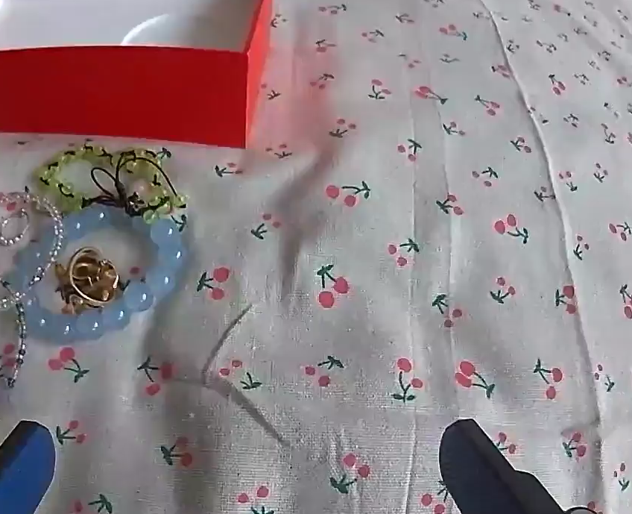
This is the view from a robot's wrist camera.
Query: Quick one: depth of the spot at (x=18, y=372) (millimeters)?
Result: 144 mm
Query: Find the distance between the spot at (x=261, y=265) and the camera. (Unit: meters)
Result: 0.179 m
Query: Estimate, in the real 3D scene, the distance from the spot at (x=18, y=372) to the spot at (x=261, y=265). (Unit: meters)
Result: 0.106 m
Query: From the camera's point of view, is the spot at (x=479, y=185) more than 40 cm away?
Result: No
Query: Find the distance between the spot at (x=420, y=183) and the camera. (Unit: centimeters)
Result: 20.4 cm
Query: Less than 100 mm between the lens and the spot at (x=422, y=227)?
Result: No
